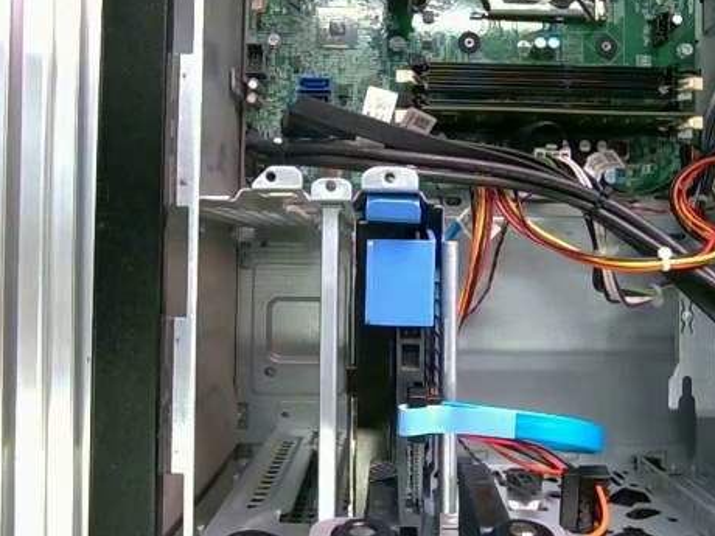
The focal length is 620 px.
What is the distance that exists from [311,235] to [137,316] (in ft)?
0.568

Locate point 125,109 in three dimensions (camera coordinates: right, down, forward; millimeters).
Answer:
(-65, -44, 174)

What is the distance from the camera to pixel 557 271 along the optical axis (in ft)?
1.123

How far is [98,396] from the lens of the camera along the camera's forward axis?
0.572 feet

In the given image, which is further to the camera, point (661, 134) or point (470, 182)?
point (661, 134)

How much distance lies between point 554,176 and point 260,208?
0.423ft

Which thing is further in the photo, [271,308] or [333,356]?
[271,308]

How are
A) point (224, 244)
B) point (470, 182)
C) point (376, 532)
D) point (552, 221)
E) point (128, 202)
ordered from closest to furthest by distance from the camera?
point (376, 532), point (128, 202), point (470, 182), point (224, 244), point (552, 221)

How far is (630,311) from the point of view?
341 millimetres

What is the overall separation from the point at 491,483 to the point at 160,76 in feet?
0.452

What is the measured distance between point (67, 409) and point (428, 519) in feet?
0.797

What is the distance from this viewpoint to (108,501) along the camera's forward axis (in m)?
0.174

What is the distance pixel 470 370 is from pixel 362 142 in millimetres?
148

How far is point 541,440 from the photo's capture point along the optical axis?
0.178 m

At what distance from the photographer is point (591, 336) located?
341mm

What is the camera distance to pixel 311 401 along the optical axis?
1.124 feet

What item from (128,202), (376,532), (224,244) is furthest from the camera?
(224,244)

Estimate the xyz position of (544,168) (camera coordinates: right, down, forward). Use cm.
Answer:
(8.4, -4.4, 26.8)

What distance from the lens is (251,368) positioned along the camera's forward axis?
0.343 meters

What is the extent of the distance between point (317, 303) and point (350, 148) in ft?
0.357

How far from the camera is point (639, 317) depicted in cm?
34.0

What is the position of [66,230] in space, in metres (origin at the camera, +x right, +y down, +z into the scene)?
(-0.164, -0.021, 0.354)
